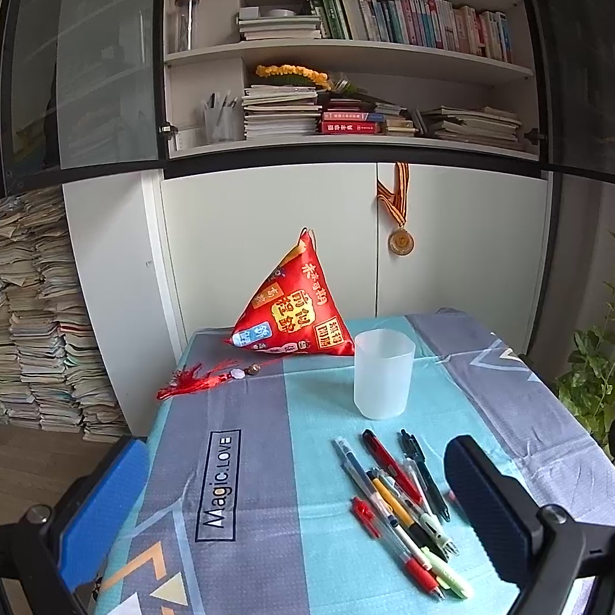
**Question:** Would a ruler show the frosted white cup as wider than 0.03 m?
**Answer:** yes

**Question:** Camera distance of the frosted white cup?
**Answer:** about 0.409 m

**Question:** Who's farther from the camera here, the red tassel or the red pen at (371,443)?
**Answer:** the red tassel

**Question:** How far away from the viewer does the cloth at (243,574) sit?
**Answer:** about 0.258 m

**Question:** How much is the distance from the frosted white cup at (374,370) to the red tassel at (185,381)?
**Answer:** about 0.291 m

